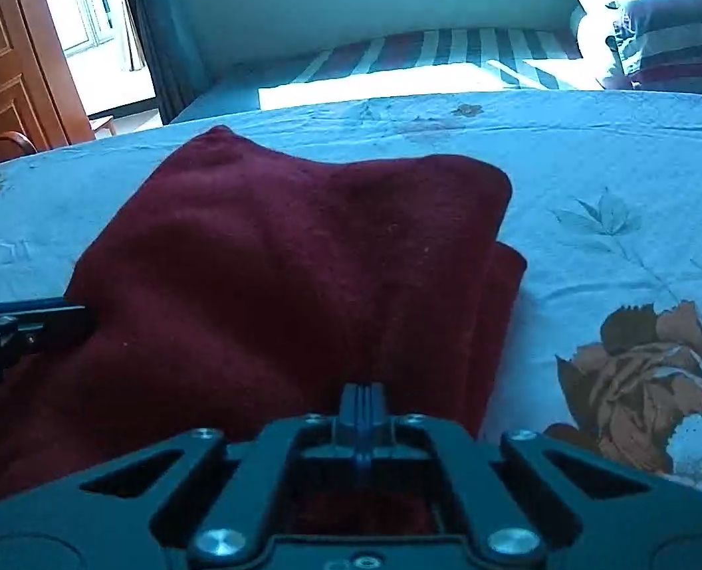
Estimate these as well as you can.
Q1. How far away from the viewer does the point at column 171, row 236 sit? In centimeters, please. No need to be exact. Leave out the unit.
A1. 19

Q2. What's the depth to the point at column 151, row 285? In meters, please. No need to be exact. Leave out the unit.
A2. 0.19

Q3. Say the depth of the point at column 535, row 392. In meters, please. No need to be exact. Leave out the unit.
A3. 0.19

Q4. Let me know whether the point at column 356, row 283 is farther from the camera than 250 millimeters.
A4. no

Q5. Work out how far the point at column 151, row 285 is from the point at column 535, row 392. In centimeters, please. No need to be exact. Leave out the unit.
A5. 16

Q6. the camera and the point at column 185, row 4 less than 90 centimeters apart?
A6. no

